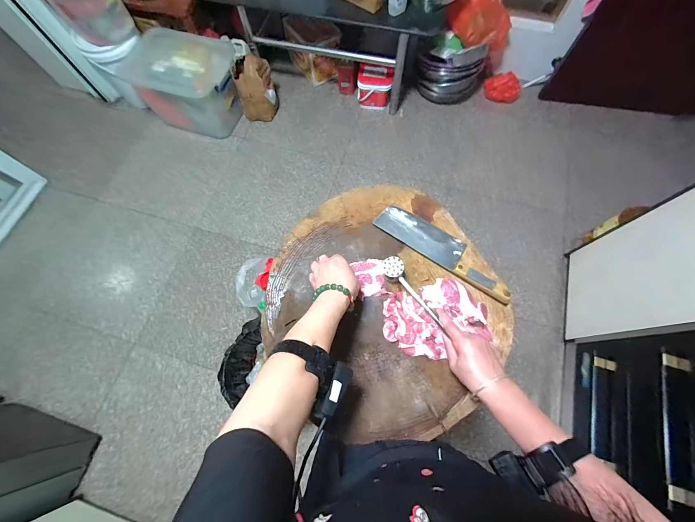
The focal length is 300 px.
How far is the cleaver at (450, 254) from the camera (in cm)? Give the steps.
Opposite edges: (377, 216), (510, 295)
Physical size ≈ 30.8 cm
Size in the image = sqrt((510 - 377)^2 + (295 - 216)^2) = 155 px
Depth = focal length * physical size / size in the image = 300 * 30.8 / 155 = 59.6 cm
